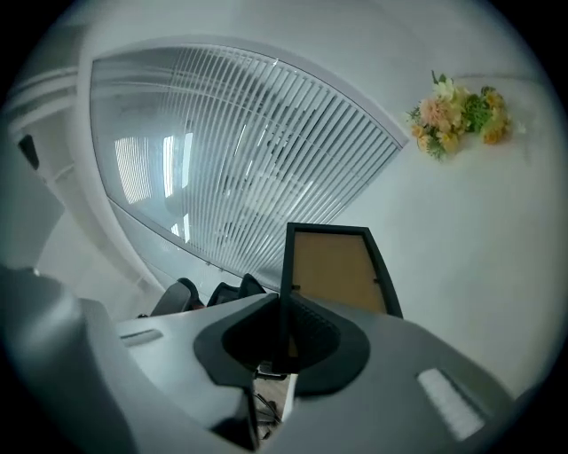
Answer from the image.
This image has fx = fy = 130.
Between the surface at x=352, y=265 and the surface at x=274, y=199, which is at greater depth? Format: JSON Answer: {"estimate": "surface at x=274, y=199"}
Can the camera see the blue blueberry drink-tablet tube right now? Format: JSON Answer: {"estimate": false}
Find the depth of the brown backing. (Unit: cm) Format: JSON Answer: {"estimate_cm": 11.6}
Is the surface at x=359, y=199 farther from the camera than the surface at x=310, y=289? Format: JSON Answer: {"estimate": true}
